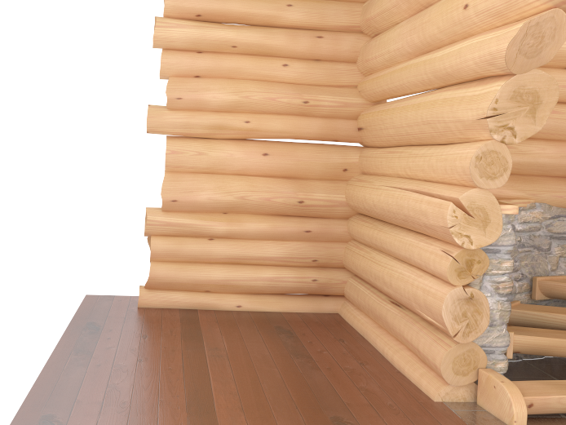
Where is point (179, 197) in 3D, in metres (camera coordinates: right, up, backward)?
(-1.16, 0.17, -8.11)

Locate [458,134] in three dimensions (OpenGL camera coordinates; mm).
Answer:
(1380, 618, -5713)

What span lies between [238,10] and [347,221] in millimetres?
2731

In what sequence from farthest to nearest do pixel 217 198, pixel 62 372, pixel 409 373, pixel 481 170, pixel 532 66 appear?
pixel 217 198, pixel 409 373, pixel 62 372, pixel 481 170, pixel 532 66

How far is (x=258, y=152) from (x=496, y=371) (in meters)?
3.78

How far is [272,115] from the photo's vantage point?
8322 mm

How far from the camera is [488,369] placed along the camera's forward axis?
5533 mm

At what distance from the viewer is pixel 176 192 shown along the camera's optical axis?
8119mm

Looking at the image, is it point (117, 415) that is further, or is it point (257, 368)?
point (257, 368)

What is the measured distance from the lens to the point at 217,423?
484 cm

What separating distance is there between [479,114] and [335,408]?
7.71 ft

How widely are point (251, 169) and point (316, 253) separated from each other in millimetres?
1238

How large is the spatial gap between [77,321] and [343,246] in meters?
3.12

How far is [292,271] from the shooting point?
8.48 metres

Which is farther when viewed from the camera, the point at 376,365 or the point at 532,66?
the point at 376,365

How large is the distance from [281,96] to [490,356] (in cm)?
385

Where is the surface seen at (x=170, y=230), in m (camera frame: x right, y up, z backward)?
(-1.28, -0.20, -8.22)

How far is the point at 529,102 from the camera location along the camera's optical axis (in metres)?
5.06

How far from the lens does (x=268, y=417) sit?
16.5 feet

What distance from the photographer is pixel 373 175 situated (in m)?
7.95

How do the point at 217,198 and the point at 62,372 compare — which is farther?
the point at 217,198

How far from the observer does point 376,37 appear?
7764 millimetres

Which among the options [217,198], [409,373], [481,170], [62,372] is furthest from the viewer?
[217,198]
